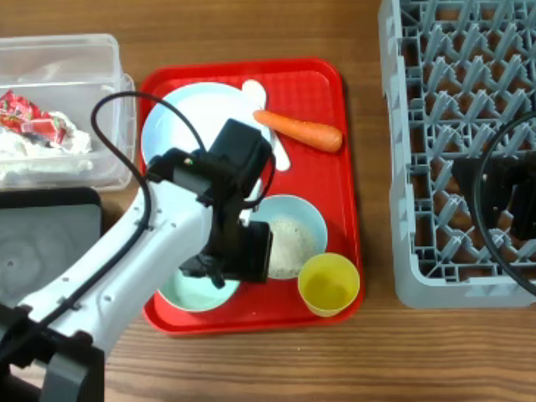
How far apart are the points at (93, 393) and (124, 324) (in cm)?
7.3
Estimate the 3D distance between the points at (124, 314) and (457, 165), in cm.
33.7
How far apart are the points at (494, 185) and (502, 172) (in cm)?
1.4
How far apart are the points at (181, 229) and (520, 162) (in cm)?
28.9
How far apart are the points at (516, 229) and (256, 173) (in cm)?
26.3
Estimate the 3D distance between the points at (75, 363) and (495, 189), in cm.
36.3
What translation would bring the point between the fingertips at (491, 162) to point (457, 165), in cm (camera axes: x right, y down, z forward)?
-4.1, 0.7, -3.2
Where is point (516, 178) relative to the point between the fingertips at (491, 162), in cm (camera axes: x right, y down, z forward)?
-0.5, 2.6, -9.2
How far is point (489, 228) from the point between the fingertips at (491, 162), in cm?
9.8
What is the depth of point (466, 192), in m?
0.62
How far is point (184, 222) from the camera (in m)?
0.55
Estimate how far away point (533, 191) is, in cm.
56.0
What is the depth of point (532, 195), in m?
0.56
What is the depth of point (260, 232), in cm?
76.2
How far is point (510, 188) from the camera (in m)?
0.58
